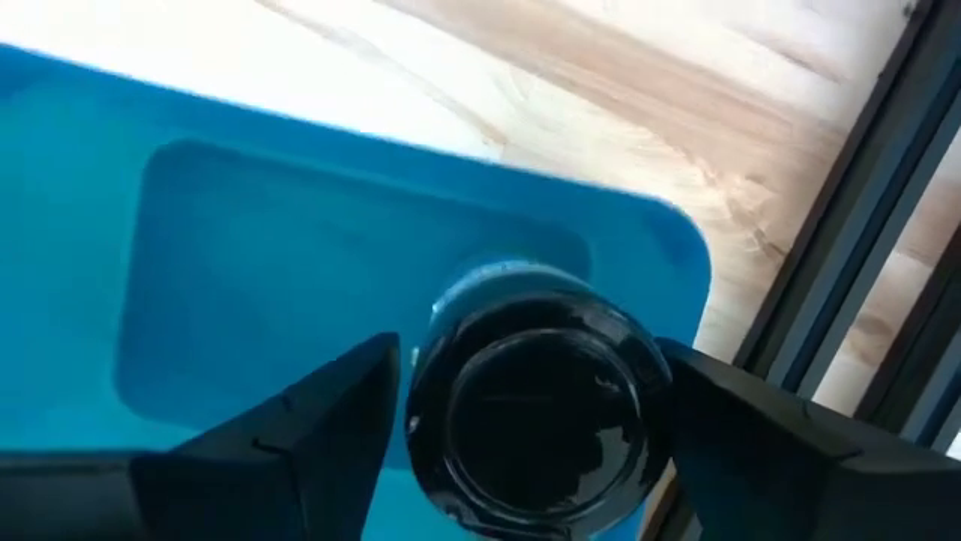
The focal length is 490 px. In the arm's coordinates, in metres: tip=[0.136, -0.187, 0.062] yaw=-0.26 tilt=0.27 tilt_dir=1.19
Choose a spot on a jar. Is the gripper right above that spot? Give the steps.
Jar: pixel (535, 406)
Where the gripper would land: (528, 357)
Offset right in the image ~ -0.002 m
Offset up in the image ~ -0.001 m
Image right, in the arm's axes = (cos(yaw), sin(yaw)) = (cos(-0.26), sin(-0.26)) = (0.966, -0.257)
Image up, in the arm's axes = (-sin(yaw), cos(yaw)) = (0.257, 0.966)
Move = offset right * image right + offset up * image up = -0.002 * (0.966, -0.257) + (-0.001) * (0.257, 0.966) = (-0.002, 0.000) m
Target = tip + move = (0.136, -0.187) + (-0.002, 0.000) = (0.134, -0.187) m
Distance to move = sqrt((-0.002)**2 + 0.000**2) = 0.002 m
Lined up (within 0.02 m)? 0.002 < 0.02, so yes
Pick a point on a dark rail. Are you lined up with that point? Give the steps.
Dark rail: pixel (856, 226)
Where the gripper would land: (528, 357)
Offset right in the image ~ 0.120 m
Offset up in the image ~ 0.030 m
Image right, in the arm's axes = (cos(yaw), sin(yaw)) = (cos(-0.26), sin(-0.26)) = (0.966, -0.257)
Image up, in the arm's axes = (-sin(yaw), cos(yaw)) = (0.257, 0.966)
Move = offset right * image right + offset up * image up = 0.120 * (0.966, -0.257) + 0.030 * (0.257, 0.966) = (0.124, -0.002) m
Target = tip + move = (0.136, -0.187) + (0.124, -0.002) = (0.260, -0.189) m
Distance to move = sqrt(0.124**2 + (-0.002)**2) = 0.124 m
Lined up (within 0.02 m)? 0.124 >= 0.02, so no
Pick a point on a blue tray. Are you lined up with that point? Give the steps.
Blue tray: pixel (271, 239)
Where the gripper would land: (528, 357)
Offset right in the image ~ -0.085 m
Offset up in the image ~ 0.025 m
Image right, in the arm's axes = (cos(yaw), sin(yaw)) = (cos(-0.26), sin(-0.26)) = (0.966, -0.257)
Image up, in the arm's axes = (-sin(yaw), cos(yaw)) = (0.257, 0.966)
Move = offset right * image right + offset up * image up = -0.085 * (0.966, -0.257) + 0.025 * (0.257, 0.966) = (-0.076, 0.046) m
Target = tip + move = (0.136, -0.187) + (-0.076, 0.046) = (0.060, -0.141) m
Distance to move = sqrt((-0.076)**2 + 0.046**2) = 0.089 m
Lined up (within 0.02 m)? 0.089 >= 0.02, so no
